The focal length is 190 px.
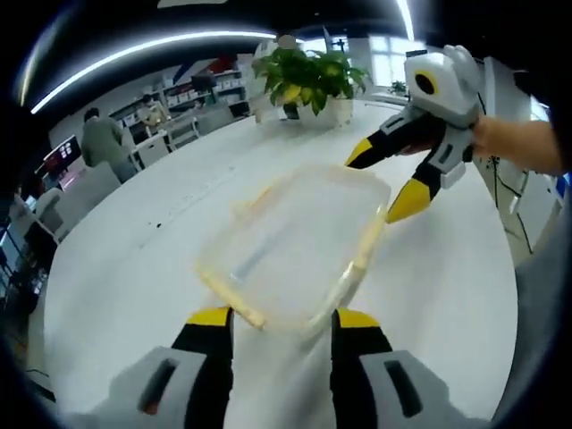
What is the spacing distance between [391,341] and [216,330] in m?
0.141

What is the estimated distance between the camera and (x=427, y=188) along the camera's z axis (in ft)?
0.388

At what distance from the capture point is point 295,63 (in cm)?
39.5

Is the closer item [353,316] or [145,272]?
[353,316]

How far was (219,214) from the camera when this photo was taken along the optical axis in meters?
0.290

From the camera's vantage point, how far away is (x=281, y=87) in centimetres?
46.6

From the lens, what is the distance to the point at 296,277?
0.523 ft

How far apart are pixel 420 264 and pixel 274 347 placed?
17.5 cm

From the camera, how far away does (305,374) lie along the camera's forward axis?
0.368 ft

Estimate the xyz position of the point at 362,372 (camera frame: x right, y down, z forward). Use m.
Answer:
(0.027, 0.051, 0.044)

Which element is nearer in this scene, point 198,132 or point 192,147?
point 192,147

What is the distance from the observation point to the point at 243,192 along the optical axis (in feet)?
1.078

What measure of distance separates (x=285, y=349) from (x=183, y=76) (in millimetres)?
6456

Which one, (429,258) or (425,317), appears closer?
(425,317)

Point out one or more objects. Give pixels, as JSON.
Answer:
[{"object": "white table", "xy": [447, 286]}]

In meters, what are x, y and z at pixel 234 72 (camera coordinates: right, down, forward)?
(-1.444, -4.526, 4.250)

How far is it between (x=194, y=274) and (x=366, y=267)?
198 mm

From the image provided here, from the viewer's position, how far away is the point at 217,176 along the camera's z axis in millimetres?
405
